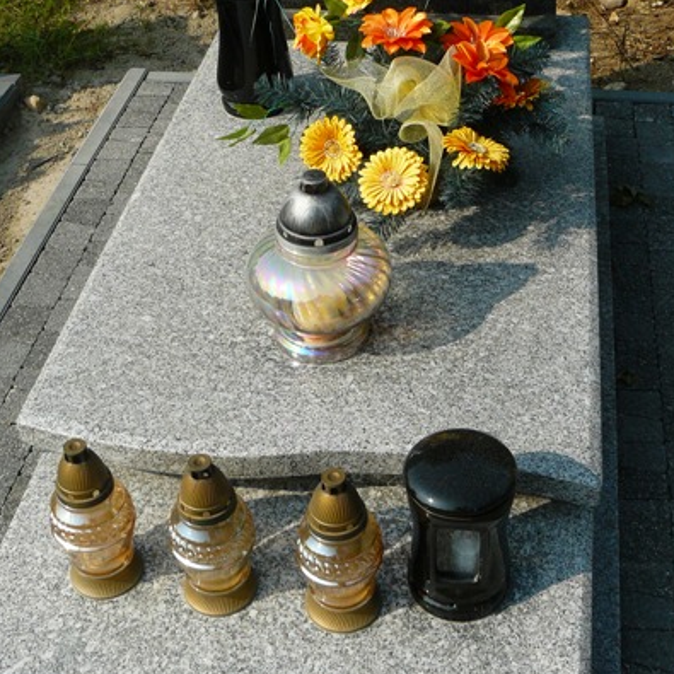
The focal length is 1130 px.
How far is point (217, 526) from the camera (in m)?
1.544
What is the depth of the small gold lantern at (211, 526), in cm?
160.4
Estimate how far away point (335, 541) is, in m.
1.514
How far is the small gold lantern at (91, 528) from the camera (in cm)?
163.5
